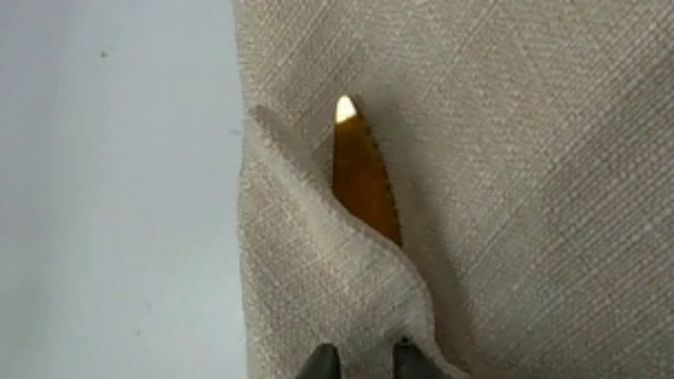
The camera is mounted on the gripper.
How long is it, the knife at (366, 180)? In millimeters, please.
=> roughly 24 millimeters
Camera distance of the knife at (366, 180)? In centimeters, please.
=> roughly 15.1 centimeters
